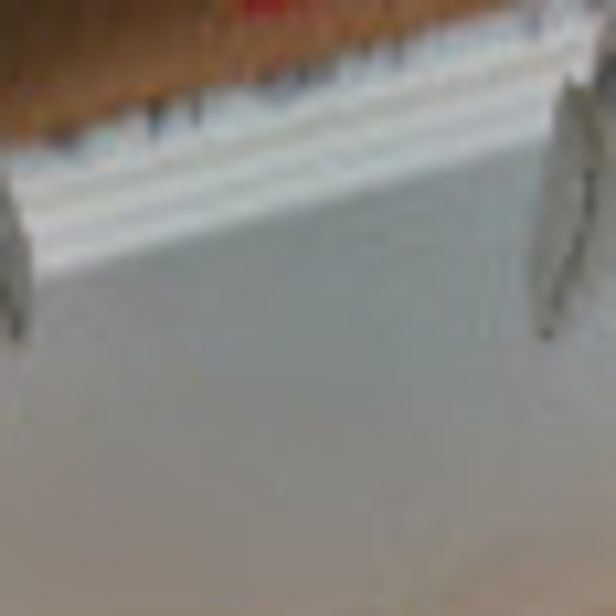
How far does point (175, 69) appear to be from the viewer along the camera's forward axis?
0.315 meters

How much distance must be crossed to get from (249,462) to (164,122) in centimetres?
11.0

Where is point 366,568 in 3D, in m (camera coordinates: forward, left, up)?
(0.398, -0.021, -0.092)

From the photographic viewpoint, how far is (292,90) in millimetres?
310

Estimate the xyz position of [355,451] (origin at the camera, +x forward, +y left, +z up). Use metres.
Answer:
(0.352, -0.015, -0.045)

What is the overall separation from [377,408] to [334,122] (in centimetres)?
9.1

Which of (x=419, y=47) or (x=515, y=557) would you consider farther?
(x=515, y=557)

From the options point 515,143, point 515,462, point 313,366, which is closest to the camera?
point 515,143

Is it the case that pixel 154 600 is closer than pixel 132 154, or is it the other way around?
pixel 132 154

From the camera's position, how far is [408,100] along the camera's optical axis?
299mm

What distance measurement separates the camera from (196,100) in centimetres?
30.9

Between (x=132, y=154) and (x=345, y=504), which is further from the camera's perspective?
(x=345, y=504)

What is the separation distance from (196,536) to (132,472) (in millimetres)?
40

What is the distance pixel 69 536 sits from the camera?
1.201 ft

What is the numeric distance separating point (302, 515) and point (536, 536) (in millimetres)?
85

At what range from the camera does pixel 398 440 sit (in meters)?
0.351

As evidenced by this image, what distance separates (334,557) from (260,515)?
3.8 centimetres

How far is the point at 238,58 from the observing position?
1.020 feet

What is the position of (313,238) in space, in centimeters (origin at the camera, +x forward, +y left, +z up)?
(29.0, -0.1, 1.8)

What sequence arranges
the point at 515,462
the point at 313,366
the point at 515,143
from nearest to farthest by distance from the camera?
1. the point at 515,143
2. the point at 313,366
3. the point at 515,462

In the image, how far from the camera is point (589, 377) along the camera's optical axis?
0.341 meters

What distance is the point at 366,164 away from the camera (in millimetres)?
286

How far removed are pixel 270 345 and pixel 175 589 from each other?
0.123 m
